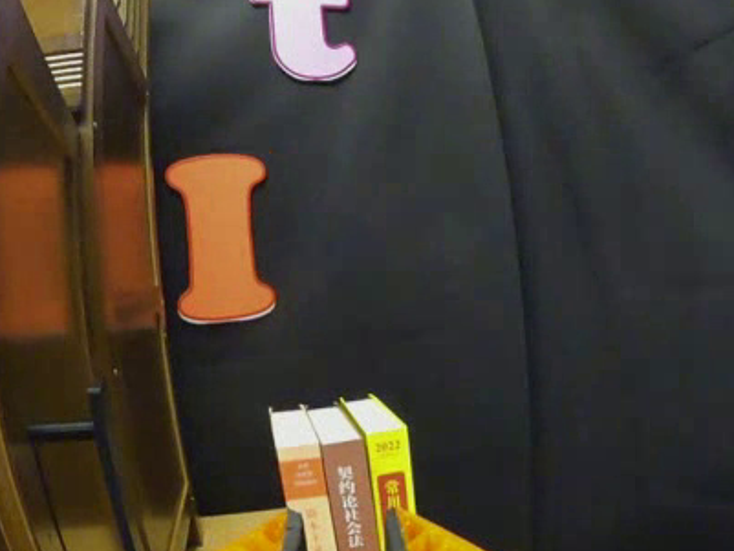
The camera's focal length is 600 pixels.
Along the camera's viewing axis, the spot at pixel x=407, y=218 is 111 cm out.
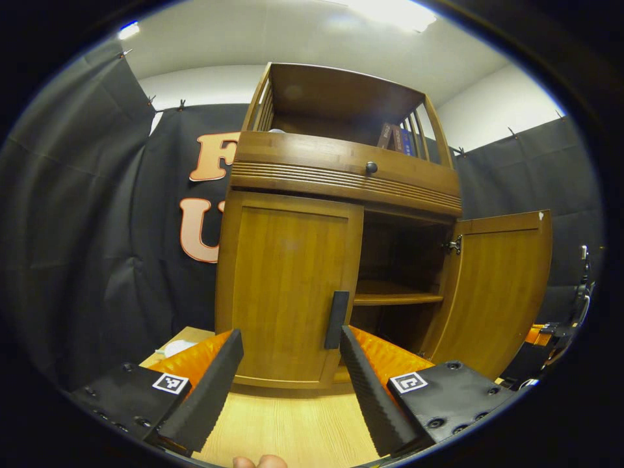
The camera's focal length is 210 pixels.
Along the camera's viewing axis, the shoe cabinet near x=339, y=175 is 41 cm out.
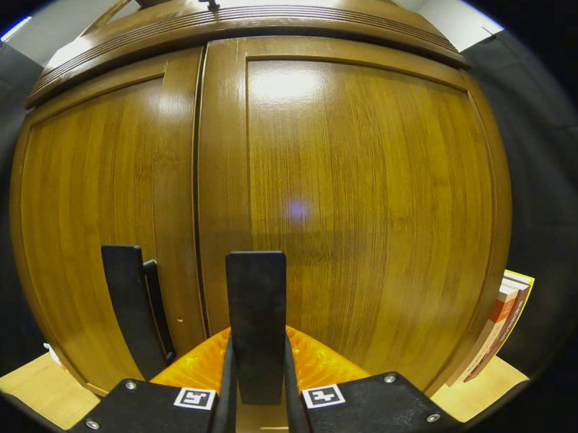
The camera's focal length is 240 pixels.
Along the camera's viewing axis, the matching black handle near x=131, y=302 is 11 cm out.
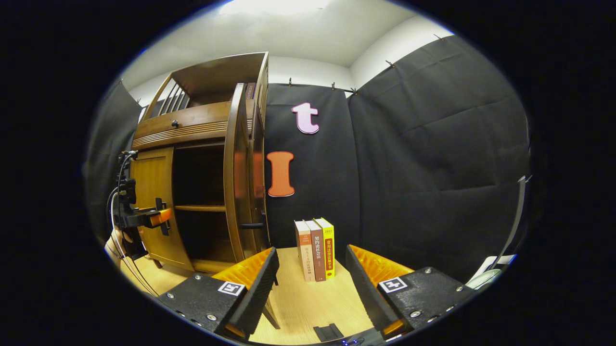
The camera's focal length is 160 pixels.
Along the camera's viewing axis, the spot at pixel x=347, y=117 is 119 cm out.
